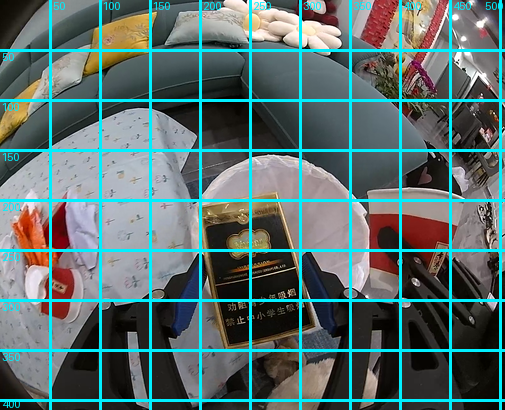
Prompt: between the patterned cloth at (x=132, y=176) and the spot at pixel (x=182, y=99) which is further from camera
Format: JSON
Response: {"result": "spot at pixel (x=182, y=99)"}

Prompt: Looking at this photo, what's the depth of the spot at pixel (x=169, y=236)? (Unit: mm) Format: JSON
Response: {"result_mm": 237}

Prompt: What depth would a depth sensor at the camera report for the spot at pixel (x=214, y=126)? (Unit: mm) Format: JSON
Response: {"result_mm": 997}

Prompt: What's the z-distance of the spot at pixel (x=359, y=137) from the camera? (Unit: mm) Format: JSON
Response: {"result_mm": 506}

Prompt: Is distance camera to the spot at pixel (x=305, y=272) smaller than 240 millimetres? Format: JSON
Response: {"result": true}

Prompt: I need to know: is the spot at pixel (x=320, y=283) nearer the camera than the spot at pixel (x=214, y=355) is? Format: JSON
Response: {"result": true}

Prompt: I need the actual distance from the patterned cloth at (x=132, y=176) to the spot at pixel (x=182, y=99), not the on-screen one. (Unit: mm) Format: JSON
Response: {"result_mm": 689}

